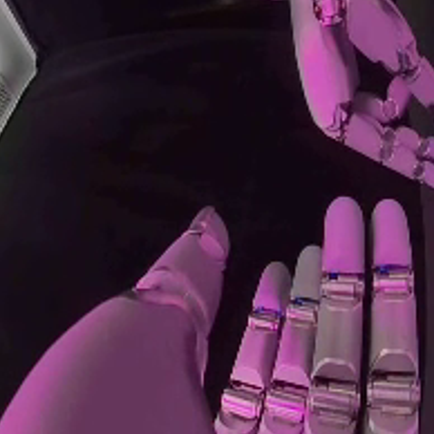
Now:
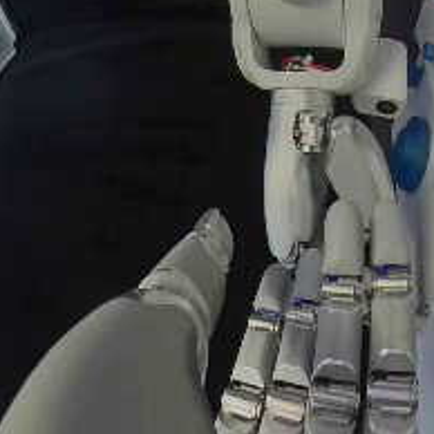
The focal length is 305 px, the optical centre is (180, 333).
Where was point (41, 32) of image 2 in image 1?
[62, 50]
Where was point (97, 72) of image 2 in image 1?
[122, 87]
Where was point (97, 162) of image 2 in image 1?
[128, 179]
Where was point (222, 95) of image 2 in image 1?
[252, 104]
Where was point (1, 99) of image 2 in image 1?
[25, 119]
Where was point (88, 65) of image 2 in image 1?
[112, 81]
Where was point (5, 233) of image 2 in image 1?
[36, 254]
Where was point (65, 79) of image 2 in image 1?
[90, 95]
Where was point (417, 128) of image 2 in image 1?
out of view
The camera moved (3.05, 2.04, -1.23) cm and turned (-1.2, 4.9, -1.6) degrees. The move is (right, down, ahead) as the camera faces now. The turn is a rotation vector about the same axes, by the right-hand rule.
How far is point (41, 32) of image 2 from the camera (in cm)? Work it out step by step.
Match in image 1: (62, 50)
Lens distortion: too large to triangulate
Estimated depth: about 97.3 cm
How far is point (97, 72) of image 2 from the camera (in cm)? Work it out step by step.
Match in image 1: (122, 87)
Lens distortion: too large to triangulate
Estimated depth: about 84.9 cm
